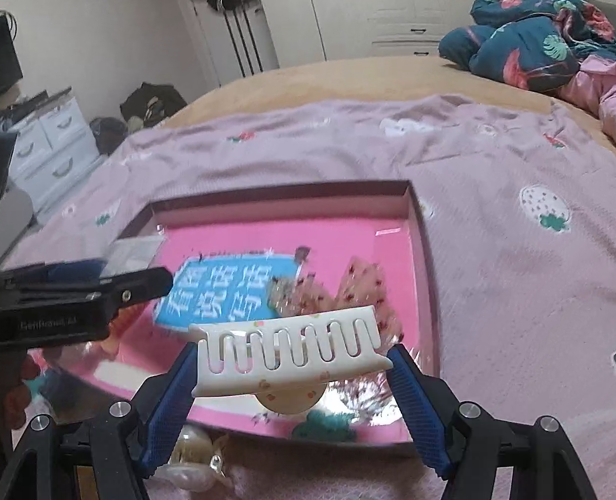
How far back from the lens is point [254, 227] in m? ~0.315m.
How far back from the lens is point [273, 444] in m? ~0.148m.
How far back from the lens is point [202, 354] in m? ~0.098m.
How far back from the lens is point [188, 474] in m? ~0.109m.
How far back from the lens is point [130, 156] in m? ~0.621m.
